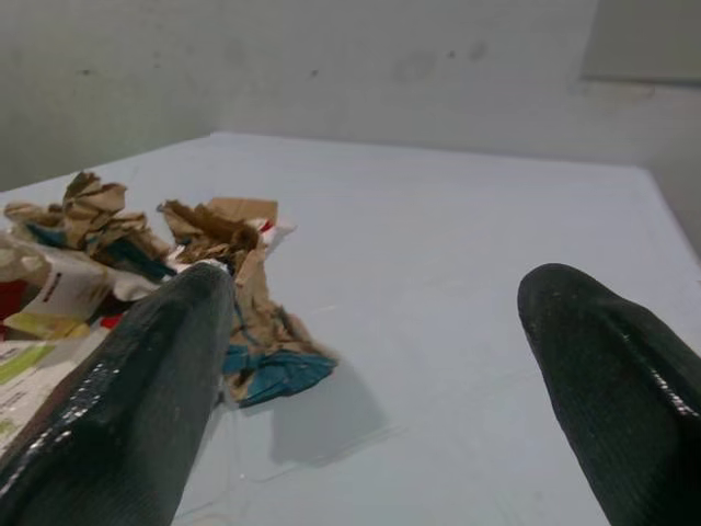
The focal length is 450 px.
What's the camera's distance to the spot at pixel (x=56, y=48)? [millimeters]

I'd say 944 millimeters.

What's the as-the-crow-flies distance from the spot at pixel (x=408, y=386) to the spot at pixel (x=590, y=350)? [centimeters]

About 18.5 centimeters apart.

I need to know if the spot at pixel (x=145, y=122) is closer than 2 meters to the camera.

yes

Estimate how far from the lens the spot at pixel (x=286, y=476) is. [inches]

About 7.9 inches from the camera.

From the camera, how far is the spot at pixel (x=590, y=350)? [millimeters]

Estimated at 75 millimeters.

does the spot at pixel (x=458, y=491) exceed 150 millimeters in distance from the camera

yes

